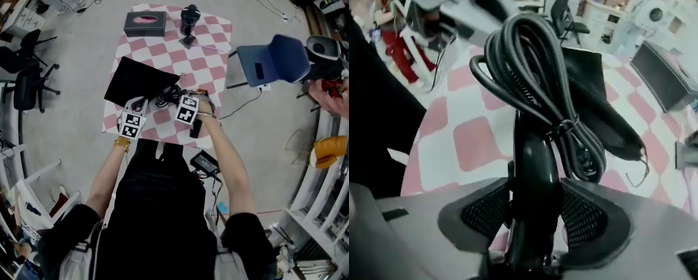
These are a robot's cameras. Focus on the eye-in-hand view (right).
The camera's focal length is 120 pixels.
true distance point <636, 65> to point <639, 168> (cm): 32.4
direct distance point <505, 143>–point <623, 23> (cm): 253.0
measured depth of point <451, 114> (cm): 21.2
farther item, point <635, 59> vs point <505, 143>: point <635, 59>
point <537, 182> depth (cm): 9.7
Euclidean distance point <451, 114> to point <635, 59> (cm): 51.6
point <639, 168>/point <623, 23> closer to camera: point <639, 168>
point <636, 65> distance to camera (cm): 23.9
